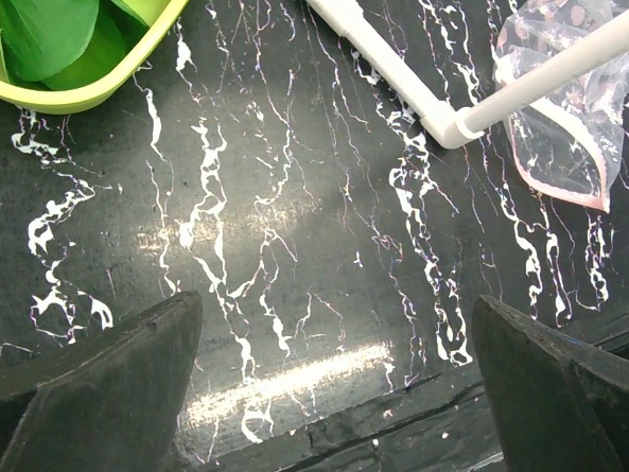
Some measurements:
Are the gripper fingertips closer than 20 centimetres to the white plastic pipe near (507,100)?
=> no
